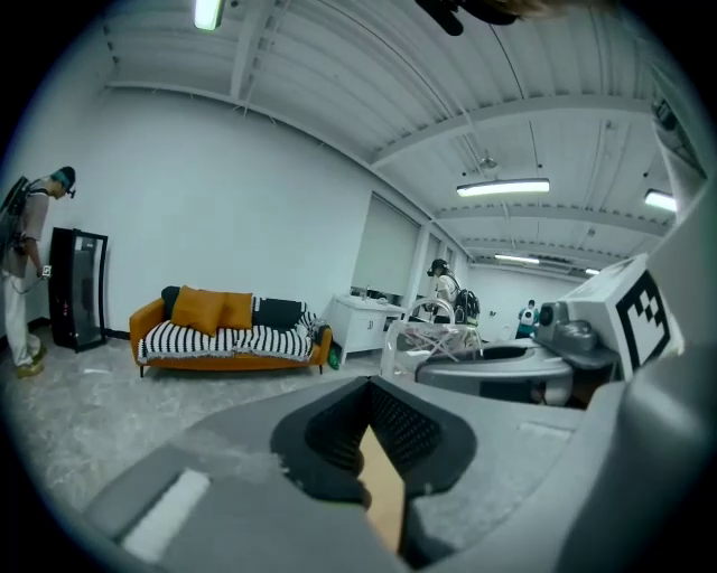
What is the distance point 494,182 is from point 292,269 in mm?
2440

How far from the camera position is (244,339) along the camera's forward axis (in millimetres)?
1160

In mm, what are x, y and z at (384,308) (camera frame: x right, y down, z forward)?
(290, 247, 2144)

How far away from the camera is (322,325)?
5.131 feet

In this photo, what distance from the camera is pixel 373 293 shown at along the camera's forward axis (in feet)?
8.919

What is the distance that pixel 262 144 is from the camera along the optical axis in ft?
4.353

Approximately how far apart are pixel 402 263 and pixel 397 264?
15.1 cm

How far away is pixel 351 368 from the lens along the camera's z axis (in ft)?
6.006

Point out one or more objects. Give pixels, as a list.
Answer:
- glass cup (431, 332)

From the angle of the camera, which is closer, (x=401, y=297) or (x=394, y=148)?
(x=394, y=148)

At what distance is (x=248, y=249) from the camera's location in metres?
1.495

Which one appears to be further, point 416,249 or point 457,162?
point 416,249

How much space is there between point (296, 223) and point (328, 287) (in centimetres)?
84.9

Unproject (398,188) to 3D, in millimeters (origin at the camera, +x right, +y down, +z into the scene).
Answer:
(539, -1503, 2293)

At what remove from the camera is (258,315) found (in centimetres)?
156.0

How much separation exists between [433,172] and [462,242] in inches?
91.96

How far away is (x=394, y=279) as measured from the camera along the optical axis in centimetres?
295.3
